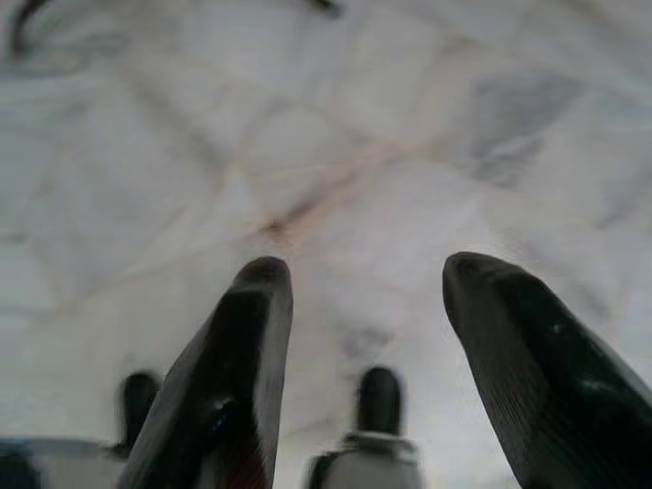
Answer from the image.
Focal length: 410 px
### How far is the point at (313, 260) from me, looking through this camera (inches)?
about 27.8 in

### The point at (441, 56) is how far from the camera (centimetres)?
about 80.8 cm

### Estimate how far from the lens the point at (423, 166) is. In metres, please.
about 0.765 m

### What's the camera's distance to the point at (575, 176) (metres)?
about 0.762 m

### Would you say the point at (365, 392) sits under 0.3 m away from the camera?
nope

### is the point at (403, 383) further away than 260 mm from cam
yep

